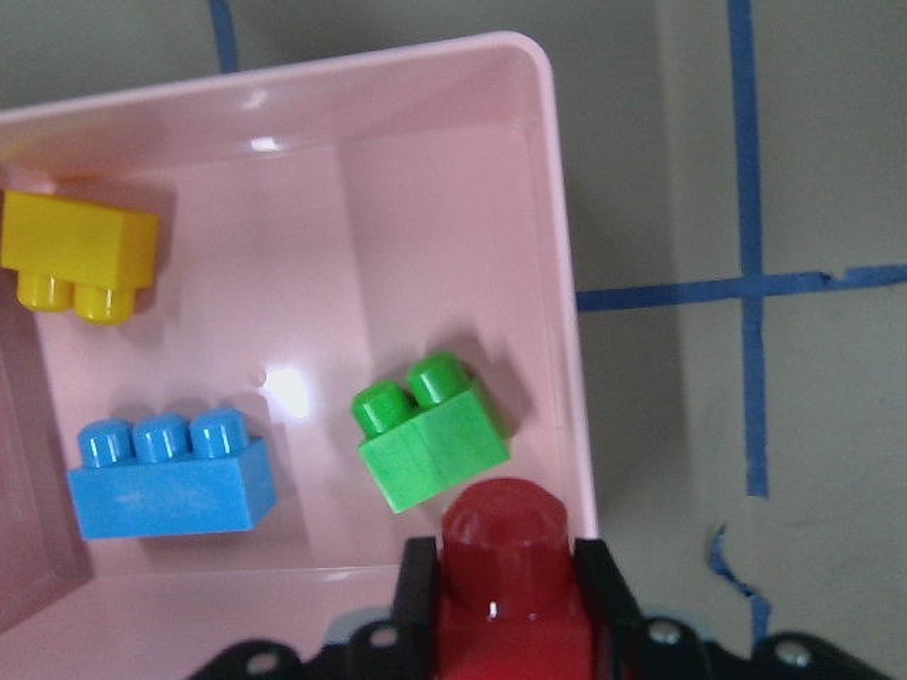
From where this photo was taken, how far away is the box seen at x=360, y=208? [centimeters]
I'd say 28.9 cm.
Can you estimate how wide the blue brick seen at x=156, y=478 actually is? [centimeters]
Something like 5.6 cm.
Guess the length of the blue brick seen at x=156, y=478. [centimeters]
Roughly 8.7 cm.
